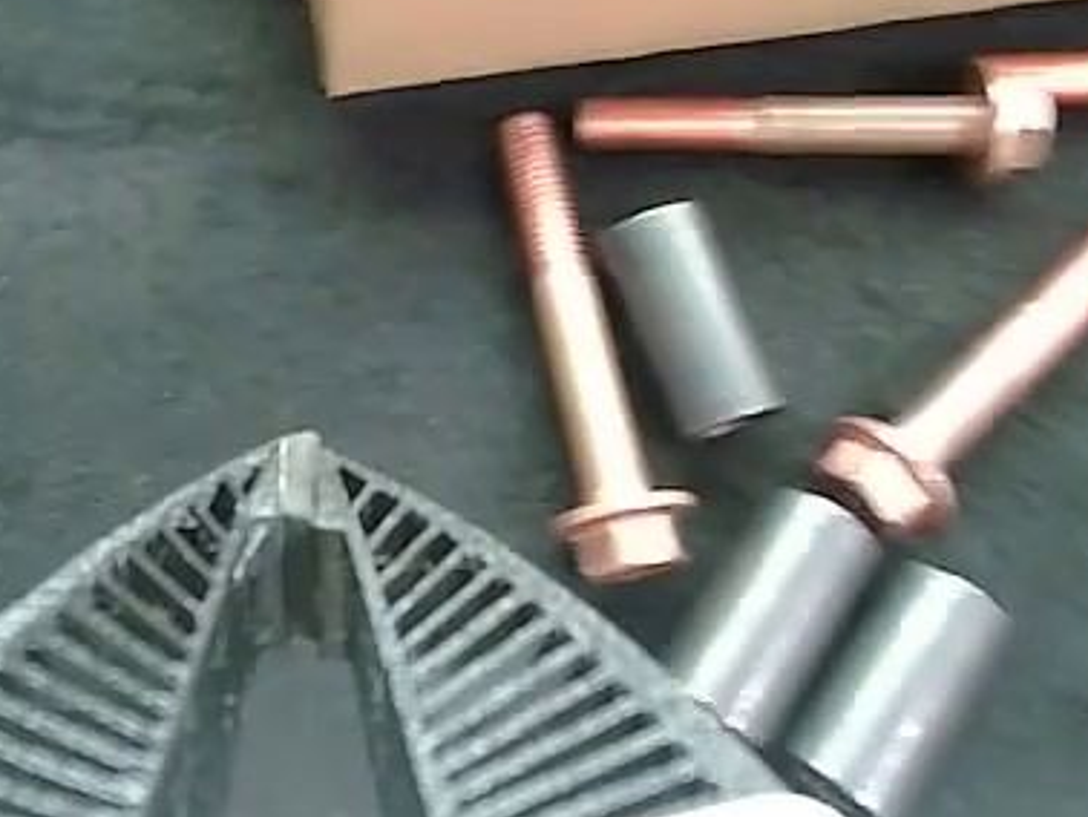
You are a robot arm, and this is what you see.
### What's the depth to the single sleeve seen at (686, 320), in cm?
Around 20.2 cm.

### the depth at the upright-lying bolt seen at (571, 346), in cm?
Around 20.0 cm.

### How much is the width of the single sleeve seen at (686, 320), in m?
Around 0.017 m.

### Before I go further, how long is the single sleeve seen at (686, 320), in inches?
Around 1.4 in.

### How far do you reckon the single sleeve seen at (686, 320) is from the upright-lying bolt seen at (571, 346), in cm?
Around 1.8 cm.

